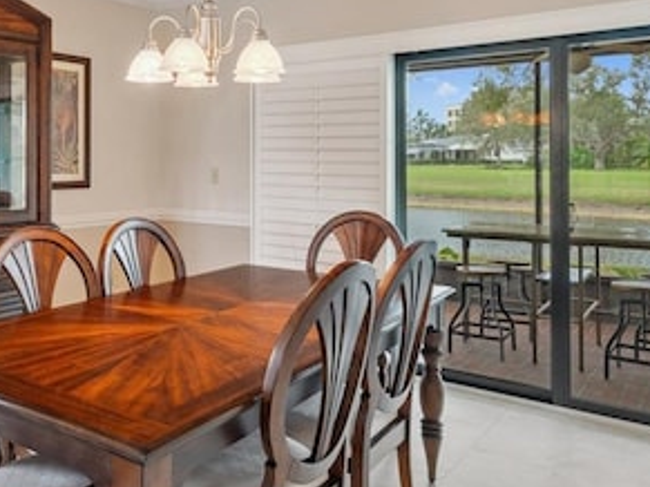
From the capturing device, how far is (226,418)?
5.05 feet

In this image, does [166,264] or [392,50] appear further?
[166,264]

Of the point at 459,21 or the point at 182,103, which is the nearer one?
the point at 459,21

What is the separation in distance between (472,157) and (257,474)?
8.44ft

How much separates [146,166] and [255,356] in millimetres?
3206

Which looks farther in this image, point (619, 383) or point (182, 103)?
point (182, 103)

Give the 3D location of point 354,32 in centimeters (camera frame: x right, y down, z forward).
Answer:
(16, -128, 409)

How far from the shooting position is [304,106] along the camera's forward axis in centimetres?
428

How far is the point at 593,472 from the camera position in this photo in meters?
3.22

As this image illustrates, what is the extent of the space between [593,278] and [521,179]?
0.59m

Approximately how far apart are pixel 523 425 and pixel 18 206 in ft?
9.06

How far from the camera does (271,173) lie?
4.44 m

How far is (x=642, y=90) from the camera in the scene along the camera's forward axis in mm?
3594

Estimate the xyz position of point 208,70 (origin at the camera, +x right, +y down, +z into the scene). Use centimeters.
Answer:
(-40, -60, 225)

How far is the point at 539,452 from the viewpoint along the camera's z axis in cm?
338

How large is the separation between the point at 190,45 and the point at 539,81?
2.24m

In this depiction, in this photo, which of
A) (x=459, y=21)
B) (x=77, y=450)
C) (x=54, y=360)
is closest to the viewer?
(x=77, y=450)

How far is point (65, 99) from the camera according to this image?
410 cm

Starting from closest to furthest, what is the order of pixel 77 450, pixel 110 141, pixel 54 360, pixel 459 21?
pixel 77 450 < pixel 54 360 < pixel 459 21 < pixel 110 141

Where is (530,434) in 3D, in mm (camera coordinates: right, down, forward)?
(916, 871, 3571)

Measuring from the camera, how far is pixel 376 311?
6.33 ft

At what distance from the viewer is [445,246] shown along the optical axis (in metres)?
4.13

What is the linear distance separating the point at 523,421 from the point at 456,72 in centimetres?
185
